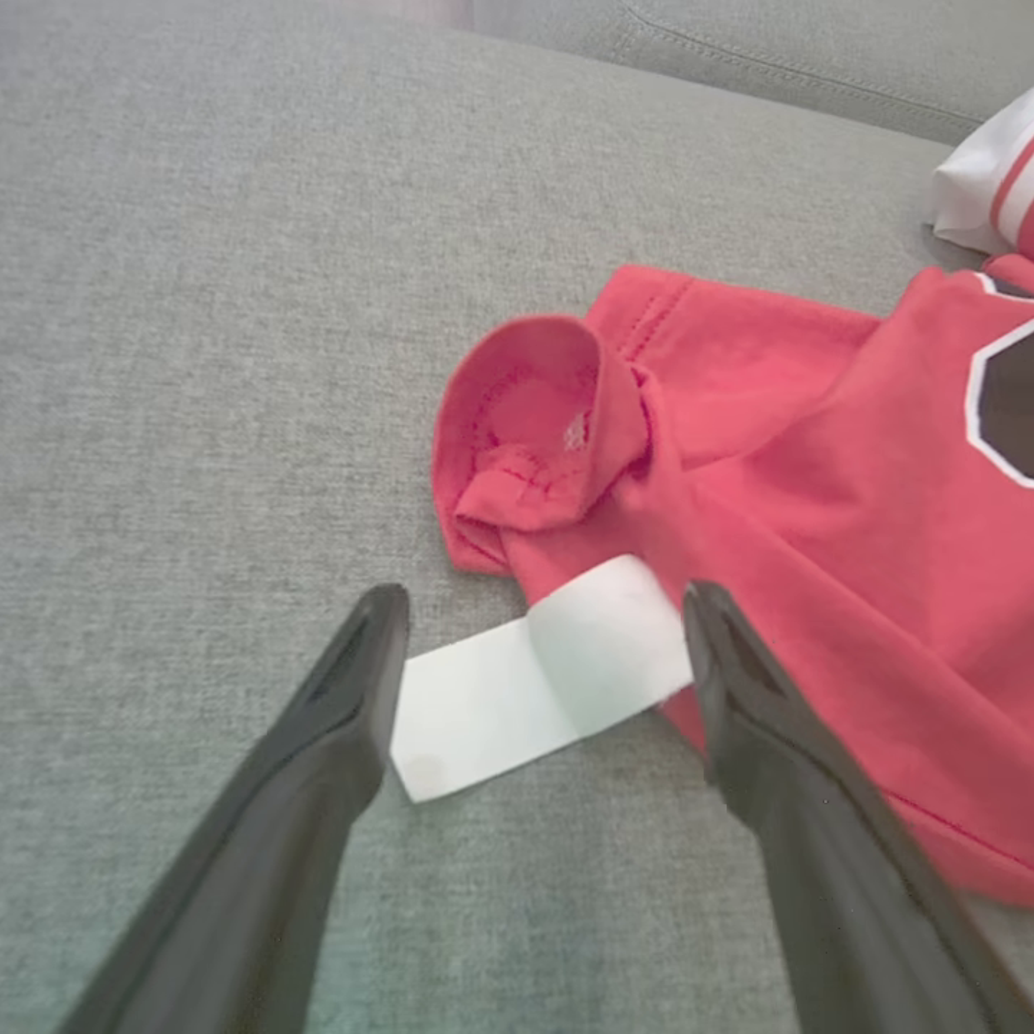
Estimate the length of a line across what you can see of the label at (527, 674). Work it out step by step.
Actual span ≈ 2.6 cm
Edge pixels: (503, 623), (563, 747)
Span in the image = √((563 − 503)² + (747 − 623)²) = 138 px
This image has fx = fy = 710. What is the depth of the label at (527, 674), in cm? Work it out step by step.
Depth = focal length × actual span / span in the image = 710 × 2.6 / 138 = 13.4 cm
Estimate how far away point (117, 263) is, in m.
0.162
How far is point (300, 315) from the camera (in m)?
0.166
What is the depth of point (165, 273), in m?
0.164
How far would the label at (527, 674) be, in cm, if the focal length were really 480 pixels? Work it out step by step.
Depth = focal length × actual span / span in the image = 480 × 2.6 / 138 = 9.0 cm
